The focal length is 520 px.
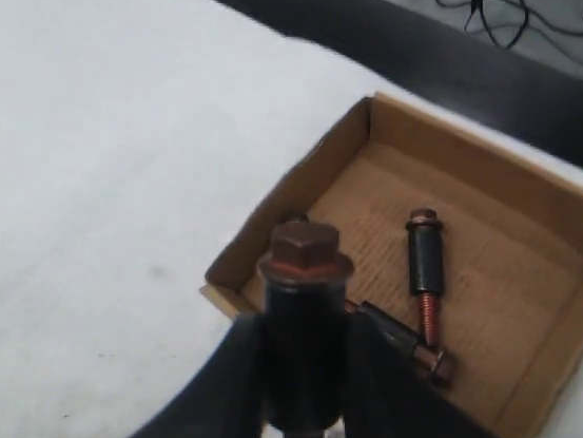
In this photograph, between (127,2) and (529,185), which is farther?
(127,2)

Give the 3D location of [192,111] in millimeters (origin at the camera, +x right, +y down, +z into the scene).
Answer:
(-71, -77, 371)

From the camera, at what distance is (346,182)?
12.72 inches

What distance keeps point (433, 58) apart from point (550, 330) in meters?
0.198

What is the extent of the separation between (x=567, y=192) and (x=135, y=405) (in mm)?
251

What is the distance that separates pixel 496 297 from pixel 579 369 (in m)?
0.051

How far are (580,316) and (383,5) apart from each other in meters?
0.265

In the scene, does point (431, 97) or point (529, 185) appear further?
point (431, 97)

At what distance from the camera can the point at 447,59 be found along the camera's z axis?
0.359 metres

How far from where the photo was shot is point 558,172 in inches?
12.04

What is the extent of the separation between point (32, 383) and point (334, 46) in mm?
294

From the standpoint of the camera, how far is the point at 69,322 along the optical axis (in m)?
0.311

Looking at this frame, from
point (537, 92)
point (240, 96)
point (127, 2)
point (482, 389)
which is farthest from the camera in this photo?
point (127, 2)

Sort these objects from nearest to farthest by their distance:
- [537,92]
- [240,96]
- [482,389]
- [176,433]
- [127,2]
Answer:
[176,433]
[482,389]
[537,92]
[240,96]
[127,2]

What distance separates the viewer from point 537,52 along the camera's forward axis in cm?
130.3

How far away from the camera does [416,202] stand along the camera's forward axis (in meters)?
0.309

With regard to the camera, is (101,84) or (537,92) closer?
(537,92)

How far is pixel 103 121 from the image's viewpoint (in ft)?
1.244

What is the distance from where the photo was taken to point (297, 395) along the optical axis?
109 mm

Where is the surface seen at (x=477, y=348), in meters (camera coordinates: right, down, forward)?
(0.095, 0.067, 0.266)

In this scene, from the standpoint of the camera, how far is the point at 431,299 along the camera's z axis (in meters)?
0.272

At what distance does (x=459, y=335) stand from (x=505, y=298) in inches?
1.29

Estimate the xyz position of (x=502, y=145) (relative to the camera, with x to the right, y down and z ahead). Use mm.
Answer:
(132, -46, 320)
